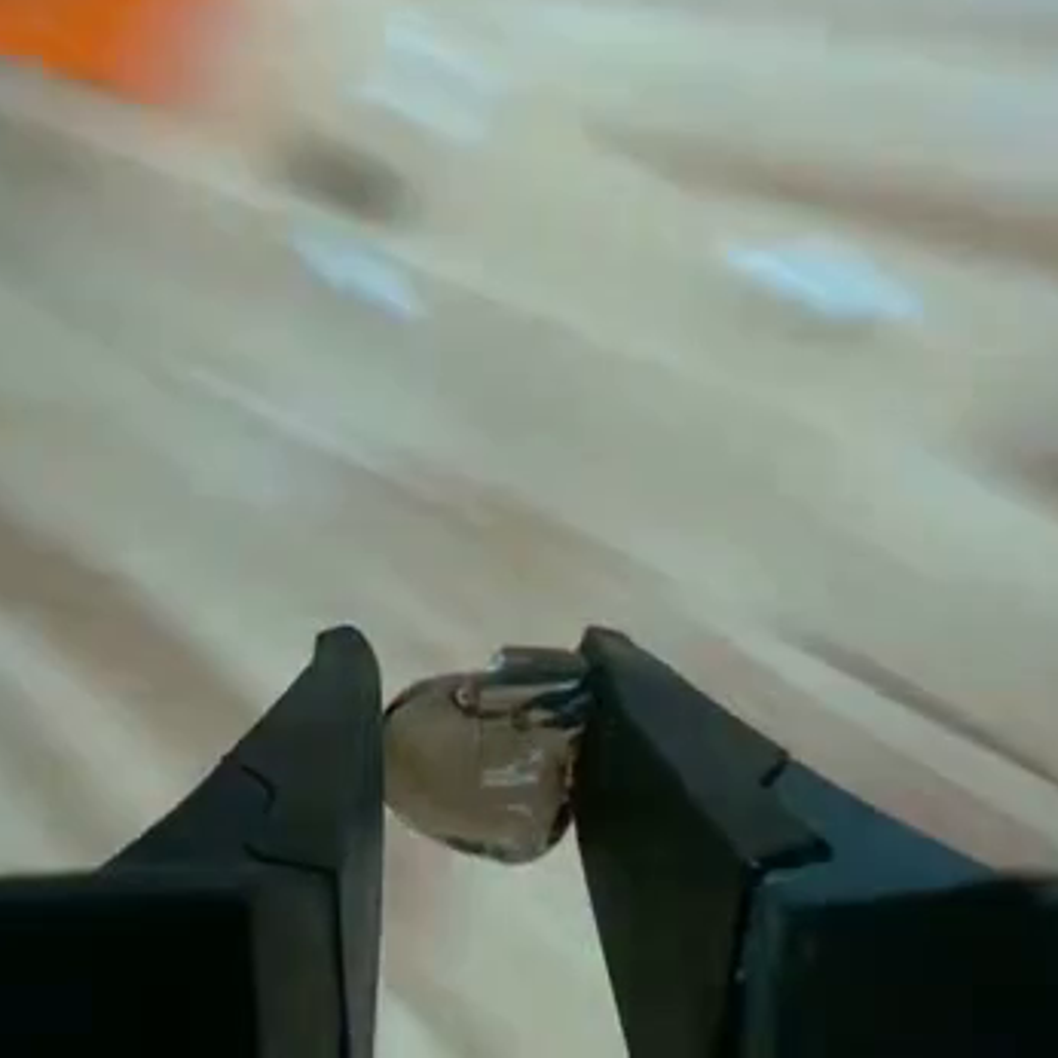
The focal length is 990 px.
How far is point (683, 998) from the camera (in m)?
0.07
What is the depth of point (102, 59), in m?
0.38
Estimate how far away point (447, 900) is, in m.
0.24
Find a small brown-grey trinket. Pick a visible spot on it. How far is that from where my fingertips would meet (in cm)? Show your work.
Where the fingertips would meet: at (500, 676), depth: about 10.9 cm
Small brown-grey trinket: at (478, 765), depth: about 9.7 cm
Forward = object depth - fingertip depth = 9.7 - 10.9 = -1.2 cm
Right of the fingertips: about -0.3 cm
Down from the fingertips: about 0.7 cm
Total distance = sqrt(forward^2 + right^2 + down^2) = sqrt((-1.2)^2 + (-0.3)^2 + 0.7^2) = 1.4 cm
